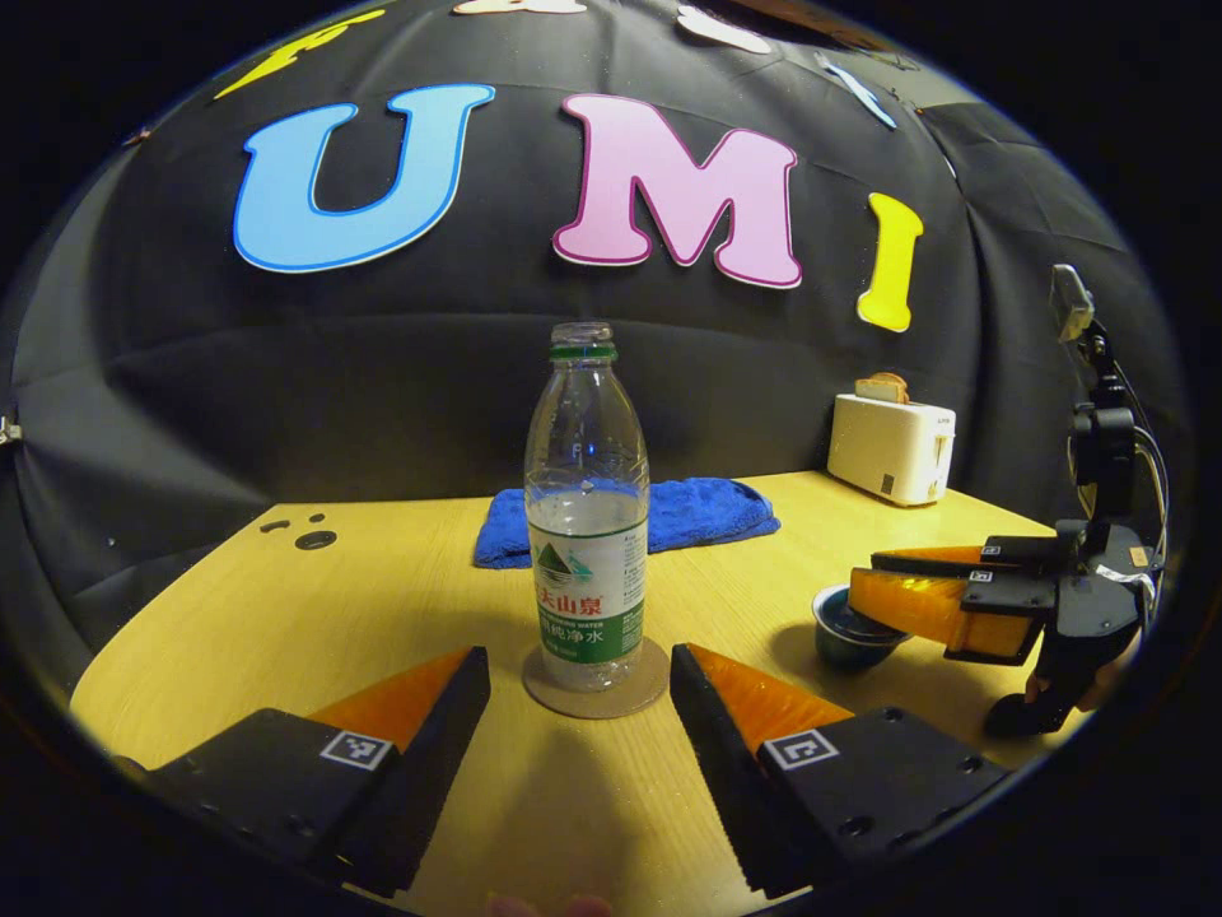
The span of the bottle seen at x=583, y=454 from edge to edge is 2 inches.
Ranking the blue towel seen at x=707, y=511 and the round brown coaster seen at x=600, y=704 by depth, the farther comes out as the blue towel.
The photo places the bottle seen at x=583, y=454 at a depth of 7 inches.
